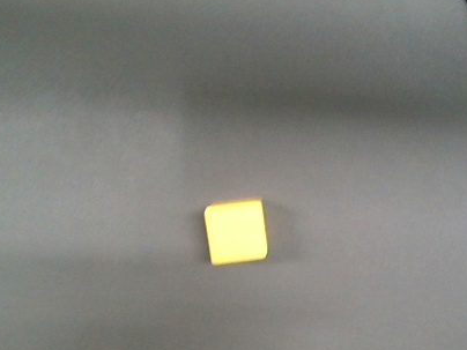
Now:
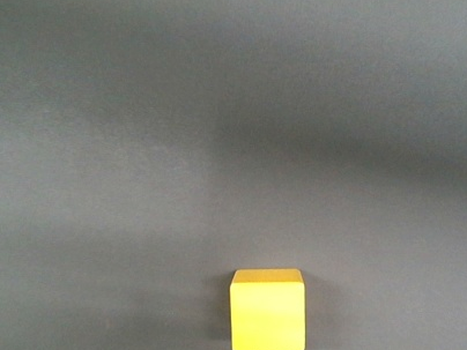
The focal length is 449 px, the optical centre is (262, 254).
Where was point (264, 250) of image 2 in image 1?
[231, 186]
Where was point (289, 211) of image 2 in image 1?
[248, 154]
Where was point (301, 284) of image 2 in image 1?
[260, 208]
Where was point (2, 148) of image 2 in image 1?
[18, 128]
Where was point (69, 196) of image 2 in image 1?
[75, 161]
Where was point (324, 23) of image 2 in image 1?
[257, 0]
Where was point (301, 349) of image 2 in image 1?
[264, 254]
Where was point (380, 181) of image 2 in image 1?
[317, 122]
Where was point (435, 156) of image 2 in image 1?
[358, 97]
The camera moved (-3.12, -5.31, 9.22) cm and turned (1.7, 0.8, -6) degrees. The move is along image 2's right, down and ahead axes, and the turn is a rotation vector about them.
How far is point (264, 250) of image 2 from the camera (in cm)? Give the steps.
Same point in image 1: (231, 186)
Lens distortion: small
Without the rotation = (231, 186) rotated by (-1.7, -0.8, 6) degrees = (231, 196)
Shift in y = 196 - 250 = -54 px
Pixels from centre = 196 - 254 = -58 px
Depth = (focal length × move down - pixels from centre × move ahead) / shift = (449 × (-5.31) - (-58) × 9.22) / (-54) = (-2384.19 - (-534.76)) / (-54) = -1849.43 / (-54) = 34.2 cm
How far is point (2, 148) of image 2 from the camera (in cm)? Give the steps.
Same point in image 1: (18, 128)
Lens distortion: small
Without the rotation = (18, 128) rotated by (-1.7, -0.8, 6) degrees = (26, 116)
Shift in y = 116 - 148 = -32 px
Pixels from centre = 116 - 254 = -138 px
Depth = (focal length × move down - pixels from centre × move ahead) / shift = (449 × (-5.31) - (-138) × 9.22) / (-32) = (-2384.19 - (-1272.36)) / (-32) = -1111.83 / (-32) = 34.7 cm
